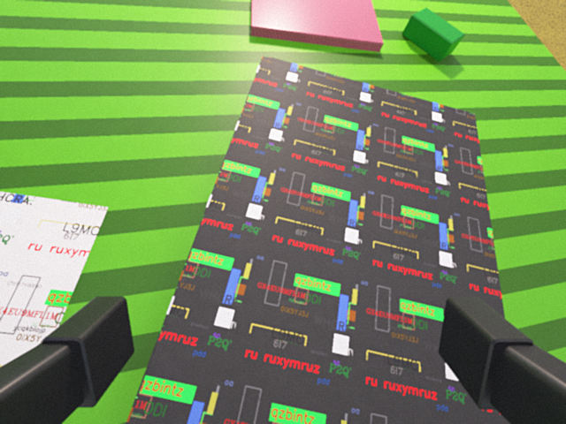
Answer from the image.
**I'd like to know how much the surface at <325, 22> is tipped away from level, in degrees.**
approx. 0°

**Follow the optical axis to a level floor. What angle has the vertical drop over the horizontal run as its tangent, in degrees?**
approx. 64°

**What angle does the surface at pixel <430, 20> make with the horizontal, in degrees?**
approx. 1°

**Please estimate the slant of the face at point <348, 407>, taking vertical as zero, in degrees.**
approx. 90°

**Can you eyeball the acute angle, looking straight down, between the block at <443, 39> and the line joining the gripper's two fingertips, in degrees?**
approx. 47°

